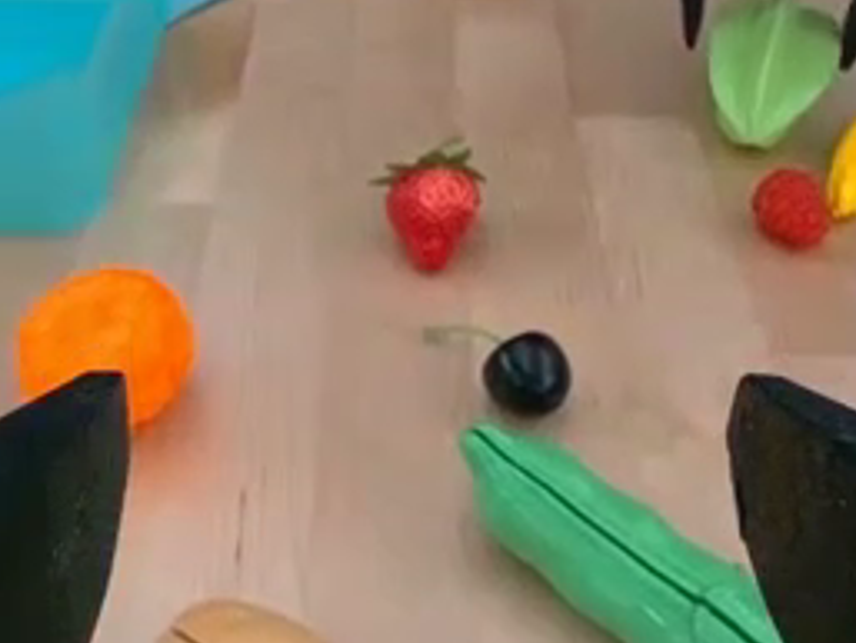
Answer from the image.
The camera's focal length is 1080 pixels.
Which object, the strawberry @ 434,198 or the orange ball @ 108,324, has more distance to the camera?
strawberry
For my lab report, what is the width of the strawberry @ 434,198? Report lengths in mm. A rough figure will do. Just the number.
30
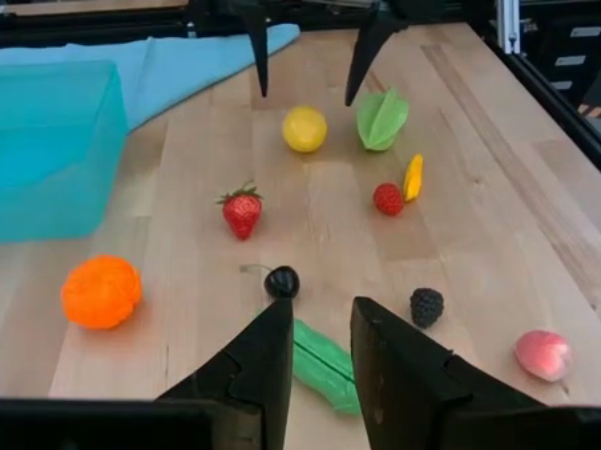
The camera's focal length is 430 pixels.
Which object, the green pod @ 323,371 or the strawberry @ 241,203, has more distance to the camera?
strawberry
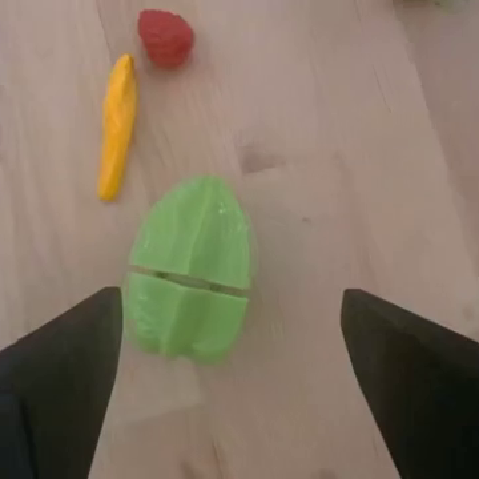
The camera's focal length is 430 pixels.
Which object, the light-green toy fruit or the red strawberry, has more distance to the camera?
red strawberry
